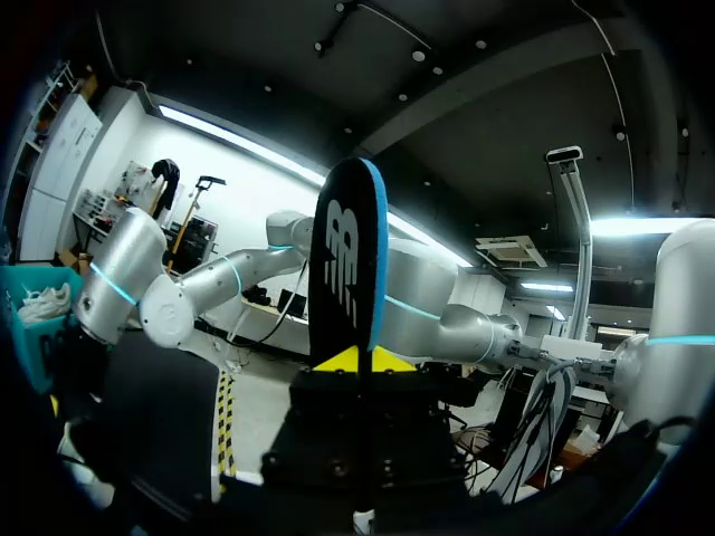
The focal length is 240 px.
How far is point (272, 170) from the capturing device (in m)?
2.940

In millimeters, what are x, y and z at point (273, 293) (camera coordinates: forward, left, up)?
(2873, 1152, -387)

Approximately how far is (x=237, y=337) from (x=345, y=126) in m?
3.234

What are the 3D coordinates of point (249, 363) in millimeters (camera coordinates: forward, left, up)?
(2420, 1359, -1209)

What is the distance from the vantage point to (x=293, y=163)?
2.792 metres

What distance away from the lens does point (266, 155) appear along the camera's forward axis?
107.46 inches

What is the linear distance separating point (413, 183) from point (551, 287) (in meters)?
3.345

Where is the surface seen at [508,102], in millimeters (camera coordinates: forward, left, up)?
(1519, -1393, 1533)

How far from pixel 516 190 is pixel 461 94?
73.60 inches

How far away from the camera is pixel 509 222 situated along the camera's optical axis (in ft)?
10.961

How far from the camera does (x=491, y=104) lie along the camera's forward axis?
65.26 inches

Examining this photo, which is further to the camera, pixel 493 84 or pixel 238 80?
pixel 238 80

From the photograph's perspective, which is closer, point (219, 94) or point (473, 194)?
point (219, 94)

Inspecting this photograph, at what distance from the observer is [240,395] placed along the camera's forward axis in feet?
5.403

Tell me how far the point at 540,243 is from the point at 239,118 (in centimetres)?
508.4

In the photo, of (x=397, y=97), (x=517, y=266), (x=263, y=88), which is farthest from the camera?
(x=517, y=266)

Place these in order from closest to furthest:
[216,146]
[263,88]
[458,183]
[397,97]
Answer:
[397,97]
[263,88]
[216,146]
[458,183]

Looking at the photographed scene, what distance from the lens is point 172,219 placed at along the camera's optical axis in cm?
221.4

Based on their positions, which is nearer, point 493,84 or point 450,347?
point 450,347

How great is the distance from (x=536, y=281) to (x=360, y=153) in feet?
13.137

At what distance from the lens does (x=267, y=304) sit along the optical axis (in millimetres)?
2654

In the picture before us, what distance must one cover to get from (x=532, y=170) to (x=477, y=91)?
148.8cm

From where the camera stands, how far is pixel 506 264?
378.2 centimetres
